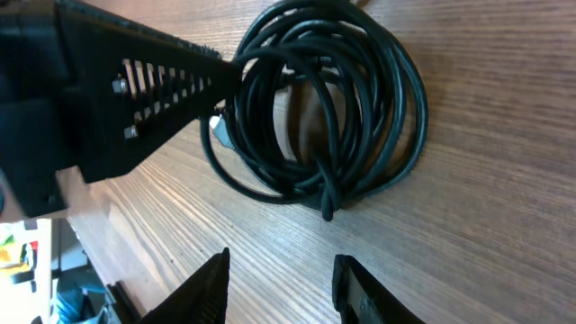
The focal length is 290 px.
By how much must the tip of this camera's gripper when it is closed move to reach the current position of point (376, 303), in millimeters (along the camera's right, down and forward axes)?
(20, -4, -33)

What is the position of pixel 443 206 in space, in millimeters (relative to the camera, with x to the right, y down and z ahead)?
(77, 22, 141)

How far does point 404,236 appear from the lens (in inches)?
6.07

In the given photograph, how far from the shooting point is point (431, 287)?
0.146 m

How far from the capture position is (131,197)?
42.2cm

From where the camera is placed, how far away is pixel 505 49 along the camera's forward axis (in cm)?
12.2

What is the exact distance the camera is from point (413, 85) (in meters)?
0.138

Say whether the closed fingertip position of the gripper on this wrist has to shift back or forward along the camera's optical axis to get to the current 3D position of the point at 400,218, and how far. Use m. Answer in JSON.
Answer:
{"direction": "forward", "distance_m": 0.060}

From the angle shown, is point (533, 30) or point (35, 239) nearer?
point (533, 30)

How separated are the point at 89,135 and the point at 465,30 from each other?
16.8 centimetres

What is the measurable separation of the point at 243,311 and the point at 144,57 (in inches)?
8.64

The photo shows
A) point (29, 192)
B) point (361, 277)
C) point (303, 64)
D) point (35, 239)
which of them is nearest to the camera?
point (361, 277)

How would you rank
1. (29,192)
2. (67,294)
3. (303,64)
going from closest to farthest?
(29,192)
(303,64)
(67,294)

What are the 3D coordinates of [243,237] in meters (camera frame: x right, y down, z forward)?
(-0.035, 0.064, 0.247)

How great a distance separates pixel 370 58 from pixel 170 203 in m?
0.280

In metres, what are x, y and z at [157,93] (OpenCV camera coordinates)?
(-0.057, -0.031, 0.131)

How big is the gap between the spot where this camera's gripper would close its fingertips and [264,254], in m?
0.142

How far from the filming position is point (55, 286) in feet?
6.038

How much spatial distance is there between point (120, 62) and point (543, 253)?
184mm

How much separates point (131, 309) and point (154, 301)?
0.275 feet

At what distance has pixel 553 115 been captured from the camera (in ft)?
0.370

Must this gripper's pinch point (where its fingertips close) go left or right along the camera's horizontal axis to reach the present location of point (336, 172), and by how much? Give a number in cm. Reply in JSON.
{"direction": "right", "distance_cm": 2.7}

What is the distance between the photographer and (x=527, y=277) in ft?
0.393

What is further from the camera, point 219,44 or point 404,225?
point 219,44

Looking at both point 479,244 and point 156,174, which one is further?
point 156,174

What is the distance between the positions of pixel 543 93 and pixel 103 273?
0.661 m

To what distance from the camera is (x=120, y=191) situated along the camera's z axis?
0.455 metres
